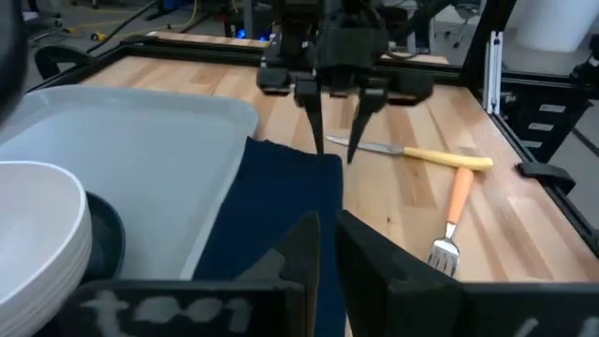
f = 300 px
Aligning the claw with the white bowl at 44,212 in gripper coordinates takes 8.3 inches to the left and 2.1 inches down.
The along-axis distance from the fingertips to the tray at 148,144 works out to 11.2 inches.
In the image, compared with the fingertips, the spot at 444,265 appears lower.
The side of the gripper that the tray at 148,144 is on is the left.
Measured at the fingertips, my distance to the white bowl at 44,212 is 9.7 inches.
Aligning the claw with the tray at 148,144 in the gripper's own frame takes 8.3 inches to the left and 1.8 inches down.
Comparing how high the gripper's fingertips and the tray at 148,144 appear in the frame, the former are lower.
